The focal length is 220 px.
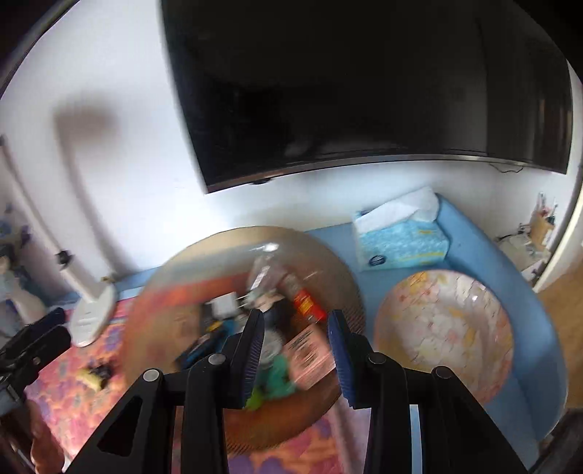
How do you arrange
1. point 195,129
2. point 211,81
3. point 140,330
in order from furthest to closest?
1. point 140,330
2. point 195,129
3. point 211,81

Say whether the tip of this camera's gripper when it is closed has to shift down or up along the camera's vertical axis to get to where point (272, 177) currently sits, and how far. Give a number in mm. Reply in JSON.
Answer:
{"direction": "up", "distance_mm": 122}

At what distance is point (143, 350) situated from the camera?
0.681 feet

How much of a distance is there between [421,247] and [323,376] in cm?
21.9

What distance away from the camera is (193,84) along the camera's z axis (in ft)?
0.474

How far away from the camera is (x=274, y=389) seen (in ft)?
0.635

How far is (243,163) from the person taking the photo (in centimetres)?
20.9

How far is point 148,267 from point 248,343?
1.403 ft

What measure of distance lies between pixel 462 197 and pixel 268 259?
0.446 meters

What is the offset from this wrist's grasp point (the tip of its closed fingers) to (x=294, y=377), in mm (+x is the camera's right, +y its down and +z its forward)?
(0, 71, 55)

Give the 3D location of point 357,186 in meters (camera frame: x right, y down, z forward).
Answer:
(0.106, -0.121, 0.353)

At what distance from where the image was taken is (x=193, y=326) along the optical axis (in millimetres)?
265

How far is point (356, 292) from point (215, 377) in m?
0.159

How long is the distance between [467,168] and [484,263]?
251 millimetres

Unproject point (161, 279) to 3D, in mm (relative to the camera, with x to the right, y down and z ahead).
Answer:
(-181, 29, 267)

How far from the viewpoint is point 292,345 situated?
21.9 centimetres

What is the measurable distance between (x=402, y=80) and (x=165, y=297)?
1.287ft

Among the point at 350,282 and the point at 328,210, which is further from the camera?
the point at 328,210

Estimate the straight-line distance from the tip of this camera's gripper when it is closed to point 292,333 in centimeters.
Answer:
12.5

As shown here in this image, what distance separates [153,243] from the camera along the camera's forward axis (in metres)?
0.367

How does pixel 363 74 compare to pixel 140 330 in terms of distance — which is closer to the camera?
pixel 363 74

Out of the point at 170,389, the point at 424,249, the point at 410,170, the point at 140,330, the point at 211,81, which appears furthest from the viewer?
the point at 410,170

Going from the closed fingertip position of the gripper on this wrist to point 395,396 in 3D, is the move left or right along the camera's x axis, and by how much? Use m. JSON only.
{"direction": "right", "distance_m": 0.030}

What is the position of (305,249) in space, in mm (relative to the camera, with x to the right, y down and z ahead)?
(14, -10, 271)

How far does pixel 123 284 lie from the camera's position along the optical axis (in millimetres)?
371

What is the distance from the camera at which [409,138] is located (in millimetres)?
206

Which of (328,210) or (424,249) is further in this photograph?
(328,210)
